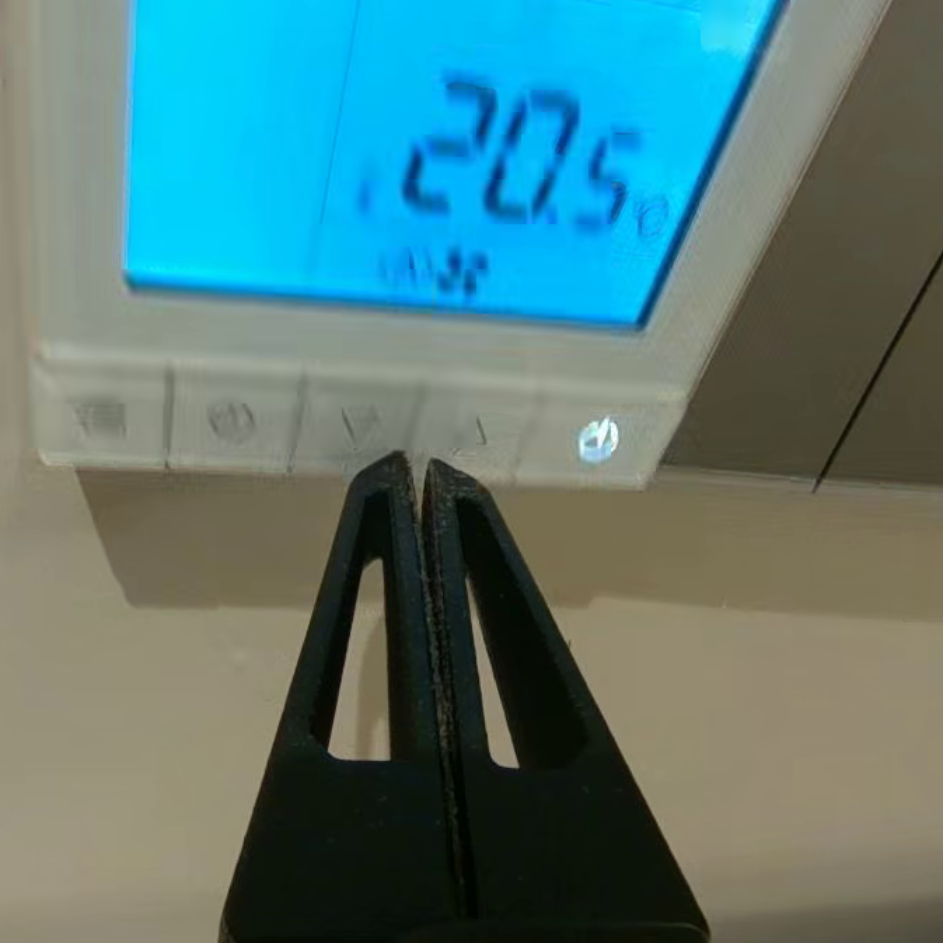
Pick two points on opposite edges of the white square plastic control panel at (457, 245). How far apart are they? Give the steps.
Physical span ≈ 8.9 cm
Endpoints: (35, 245), (767, 245)
Span in pixels = 767 - 35 = 732 px
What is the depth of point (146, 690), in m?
0.17
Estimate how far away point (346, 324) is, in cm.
11.3
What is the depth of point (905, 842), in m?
0.27
